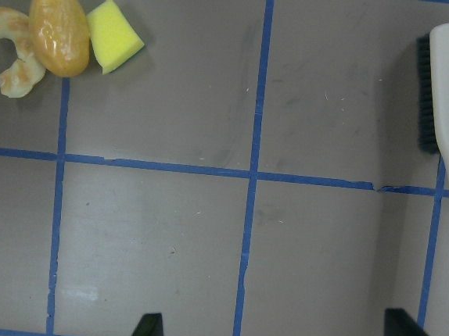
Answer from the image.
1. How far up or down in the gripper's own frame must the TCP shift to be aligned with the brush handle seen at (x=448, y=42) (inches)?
7.6 in up.
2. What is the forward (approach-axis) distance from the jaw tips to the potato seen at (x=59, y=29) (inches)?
10.2 in.
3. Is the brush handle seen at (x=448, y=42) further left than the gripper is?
No.
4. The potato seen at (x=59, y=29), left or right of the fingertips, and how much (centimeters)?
21.8 cm to the left.
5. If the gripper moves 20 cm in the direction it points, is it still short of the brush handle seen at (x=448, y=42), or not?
Yes.
